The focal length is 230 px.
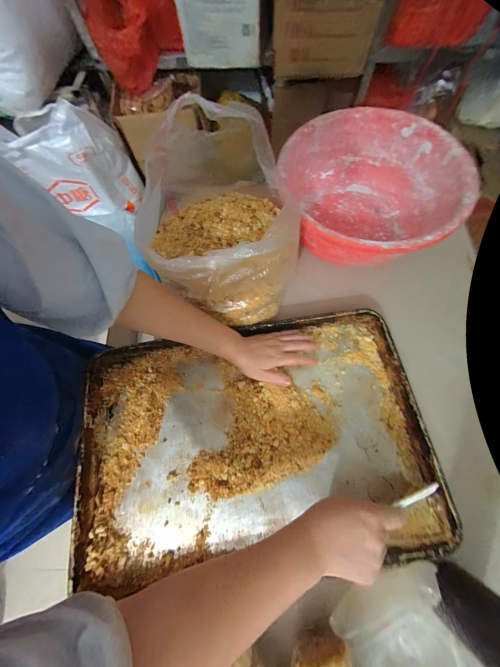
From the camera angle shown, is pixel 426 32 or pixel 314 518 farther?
pixel 426 32

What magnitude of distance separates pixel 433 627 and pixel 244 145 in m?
0.820

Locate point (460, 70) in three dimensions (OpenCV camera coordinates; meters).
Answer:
(0.872, -1.090, 0.949)

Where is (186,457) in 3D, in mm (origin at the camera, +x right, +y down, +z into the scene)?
(-119, 231, 429)

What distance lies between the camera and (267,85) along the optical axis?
1001 millimetres

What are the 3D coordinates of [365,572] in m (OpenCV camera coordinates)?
(0.131, 0.271, 0.260)

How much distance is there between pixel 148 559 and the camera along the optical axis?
0.383 metres

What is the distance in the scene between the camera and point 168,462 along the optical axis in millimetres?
428

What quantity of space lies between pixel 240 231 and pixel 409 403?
43.5cm

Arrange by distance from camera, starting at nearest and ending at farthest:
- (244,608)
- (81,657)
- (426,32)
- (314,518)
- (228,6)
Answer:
(81,657), (244,608), (314,518), (228,6), (426,32)

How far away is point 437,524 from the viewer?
36.8cm

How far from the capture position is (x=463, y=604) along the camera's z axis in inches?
12.19

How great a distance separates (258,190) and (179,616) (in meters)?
0.612

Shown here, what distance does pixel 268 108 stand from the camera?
3.845 ft

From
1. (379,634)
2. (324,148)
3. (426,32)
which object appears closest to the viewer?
(379,634)

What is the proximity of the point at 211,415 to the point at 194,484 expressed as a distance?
0.392 ft

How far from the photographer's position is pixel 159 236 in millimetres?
480

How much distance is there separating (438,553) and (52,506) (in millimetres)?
610

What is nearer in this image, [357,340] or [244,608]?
[244,608]

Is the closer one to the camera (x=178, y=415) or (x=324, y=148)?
(x=178, y=415)

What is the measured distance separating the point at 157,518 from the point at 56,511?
172 mm

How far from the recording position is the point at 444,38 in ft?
2.761

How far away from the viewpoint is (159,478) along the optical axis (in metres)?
0.421
